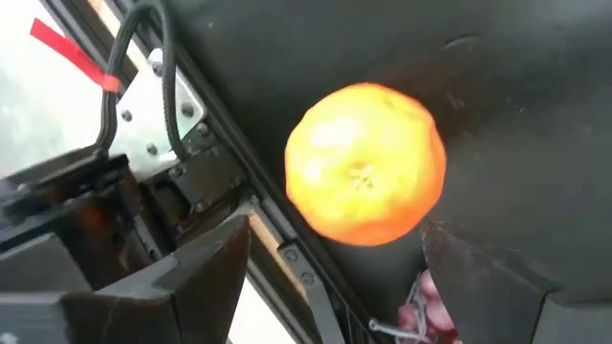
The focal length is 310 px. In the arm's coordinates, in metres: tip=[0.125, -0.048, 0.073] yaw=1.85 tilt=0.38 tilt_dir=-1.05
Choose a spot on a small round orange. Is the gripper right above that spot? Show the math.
Small round orange: at (366, 156)
Where the gripper would land: (341, 220)
Offset right in the image ≈ 0.007 m
Offset up in the image ≈ 0.024 m
Image right, in the arm's axes = (cos(yaw), sin(yaw)) = (cos(1.85), sin(1.85)) = (-0.276, 0.961)
Image up, in the arm's axes = (-sin(yaw), cos(yaw)) = (-0.961, -0.276)
Move = offset right · image right + offset up · image up = 0.007 · (-0.276, 0.961) + 0.024 · (-0.961, -0.276) = (-0.025, 0.000) m
New position = tip + move = (0.125, -0.048) + (-0.025, 0.000) = (0.100, -0.048) m
Distance to move = √((-0.025)² + 0.000²) = 0.025 m
Lined up (within 0.02 m)? 0.025 ≥ 0.02, so no
